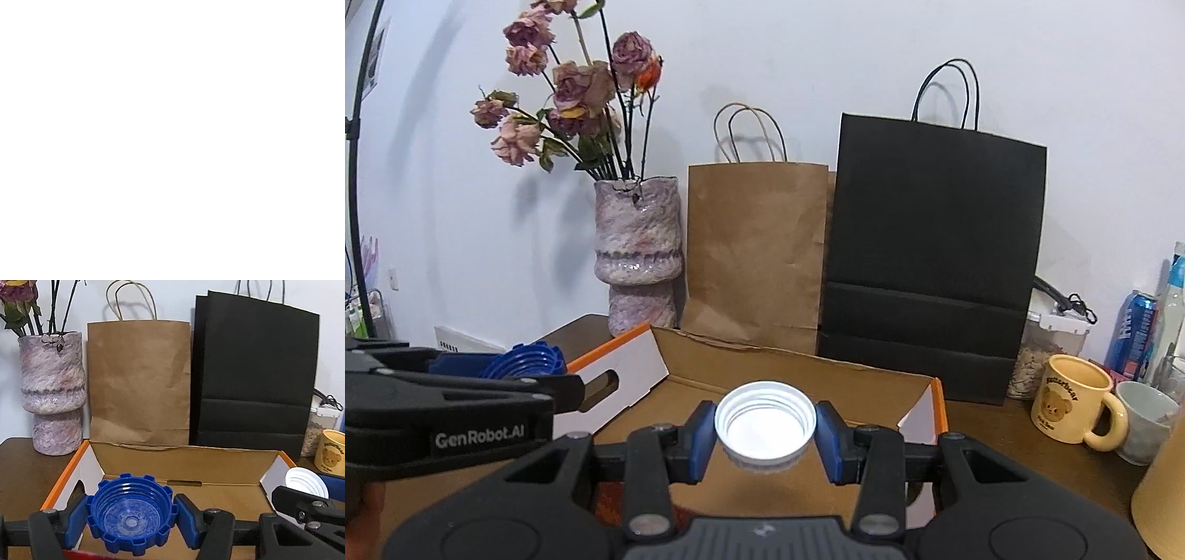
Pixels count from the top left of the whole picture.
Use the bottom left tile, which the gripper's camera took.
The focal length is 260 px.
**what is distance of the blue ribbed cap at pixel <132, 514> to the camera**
13.7 centimeters

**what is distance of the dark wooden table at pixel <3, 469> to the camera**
40.1 centimeters

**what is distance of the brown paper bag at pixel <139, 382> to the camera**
49.1 centimeters

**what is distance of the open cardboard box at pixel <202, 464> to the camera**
41.3 centimeters

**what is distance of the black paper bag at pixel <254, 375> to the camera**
46.8 centimeters

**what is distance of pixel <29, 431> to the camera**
56.1 centimeters

